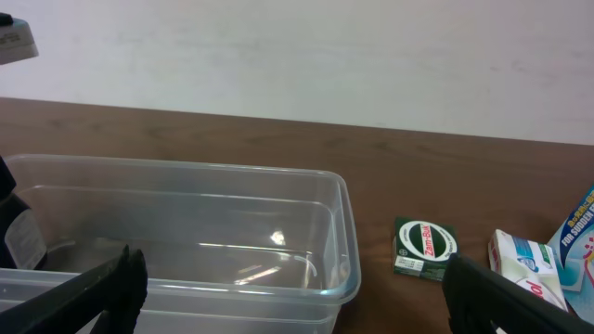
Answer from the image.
Q: If this photo were flipped horizontally, which side would the green Zam-Buk box seen at (425, 242) be on, right or left?
A: Left
Q: With sorted(objs, key=lambda o: -o.x), would the green Zam-Buk box seen at (425, 242) appear after or before a detection at the image's centre column?
A: Before
